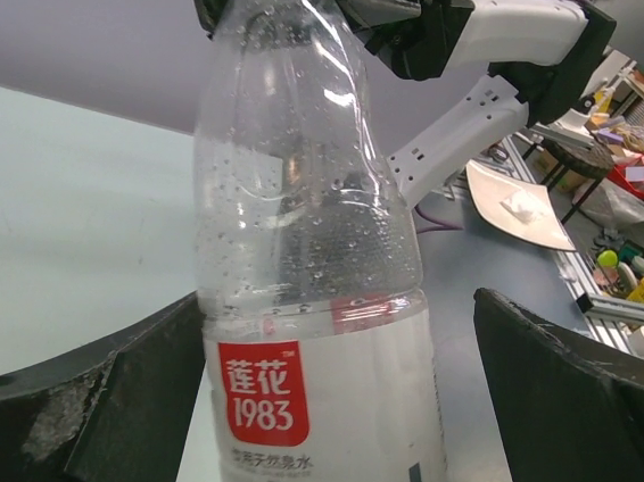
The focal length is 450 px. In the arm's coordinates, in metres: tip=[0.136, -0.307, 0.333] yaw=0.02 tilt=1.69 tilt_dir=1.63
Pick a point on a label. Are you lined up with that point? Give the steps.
Label: at (329, 429)
Where the gripper would land, going straight down: (341, 300)
Error right in the image ~ -0.006 m
Error up in the image ~ -0.048 m
Image right, in the arm's axes = (cos(yaw), sin(yaw)) = (cos(0.02), sin(0.02)) = (1.000, 0.020)
Image up, in the arm's axes = (-sin(yaw), cos(yaw)) = (-0.020, 1.000)
Move = error right * image right + error up * image up = -0.006 * (1.000, 0.020) + (-0.048) * (-0.020, 1.000) = (-0.005, -0.048) m
Target = tip + move = (0.136, -0.307) + (-0.005, -0.048) = (0.131, -0.355) m
Length of the move = sqrt((-0.005)**2 + (-0.048)**2) = 0.048 m
Lined up (within 0.02 m)? 0.048 >= 0.02, so no
